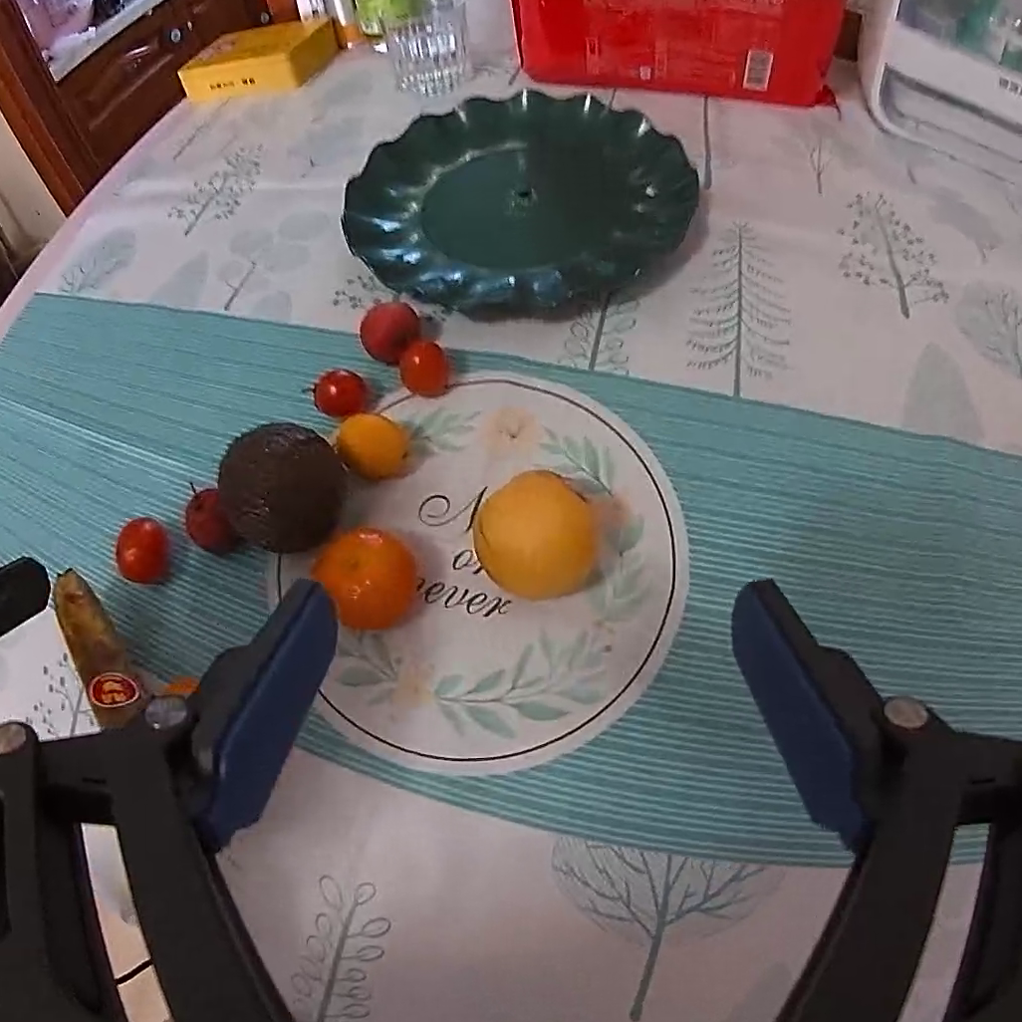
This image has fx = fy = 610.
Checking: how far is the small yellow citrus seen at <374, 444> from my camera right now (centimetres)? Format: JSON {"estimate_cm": 28.8}
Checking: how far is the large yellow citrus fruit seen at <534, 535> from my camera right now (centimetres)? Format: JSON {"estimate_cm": 23.6}
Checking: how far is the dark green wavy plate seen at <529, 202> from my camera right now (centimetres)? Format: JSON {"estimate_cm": 39.9}
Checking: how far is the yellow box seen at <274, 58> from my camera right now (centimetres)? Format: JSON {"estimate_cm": 52.9}
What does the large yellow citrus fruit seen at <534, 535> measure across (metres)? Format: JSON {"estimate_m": 0.050}
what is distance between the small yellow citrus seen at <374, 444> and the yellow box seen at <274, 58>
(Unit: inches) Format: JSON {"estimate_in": 20.2}
